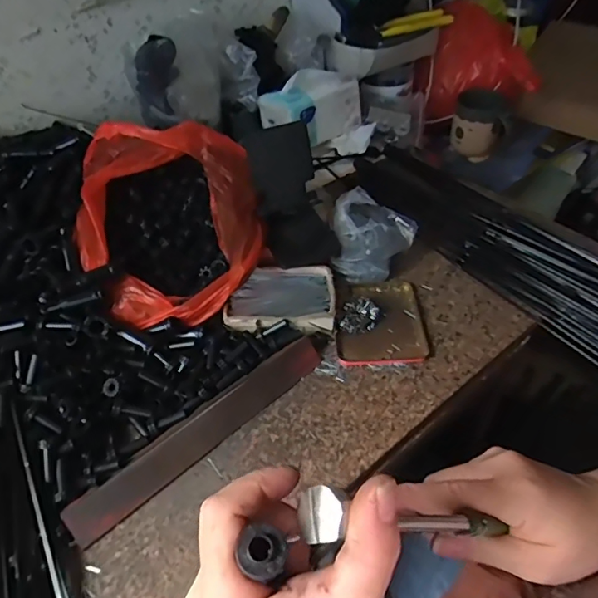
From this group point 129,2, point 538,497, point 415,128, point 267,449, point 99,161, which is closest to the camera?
point 538,497

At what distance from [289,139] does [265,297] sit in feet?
0.622

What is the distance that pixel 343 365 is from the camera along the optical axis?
0.559 metres

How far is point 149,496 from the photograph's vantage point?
0.466m

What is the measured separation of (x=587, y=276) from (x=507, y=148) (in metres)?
0.399

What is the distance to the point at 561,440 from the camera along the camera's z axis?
1.181 meters

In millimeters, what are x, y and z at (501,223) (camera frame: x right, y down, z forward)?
(268, -101, 675)

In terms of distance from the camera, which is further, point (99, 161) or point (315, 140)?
point (315, 140)

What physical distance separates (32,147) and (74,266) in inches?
9.22

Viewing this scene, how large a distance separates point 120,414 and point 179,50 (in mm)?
511

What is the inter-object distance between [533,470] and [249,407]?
30.7 centimetres

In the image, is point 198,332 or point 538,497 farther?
point 198,332

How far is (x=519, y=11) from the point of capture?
103.2cm

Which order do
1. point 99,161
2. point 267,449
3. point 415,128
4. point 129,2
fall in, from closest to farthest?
point 267,449 < point 99,161 < point 129,2 < point 415,128

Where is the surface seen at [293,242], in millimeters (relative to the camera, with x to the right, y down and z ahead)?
(-7, -71, 627)

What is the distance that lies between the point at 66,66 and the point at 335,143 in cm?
42.0

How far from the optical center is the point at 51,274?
20.97 inches

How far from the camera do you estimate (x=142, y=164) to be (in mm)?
619

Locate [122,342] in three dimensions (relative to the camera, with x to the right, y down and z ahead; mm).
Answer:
(-190, 47, 540)

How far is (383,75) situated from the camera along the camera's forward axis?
87.6 centimetres

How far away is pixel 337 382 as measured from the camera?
0.548 meters

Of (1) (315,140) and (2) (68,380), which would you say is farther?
(1) (315,140)

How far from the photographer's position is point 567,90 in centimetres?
101.1
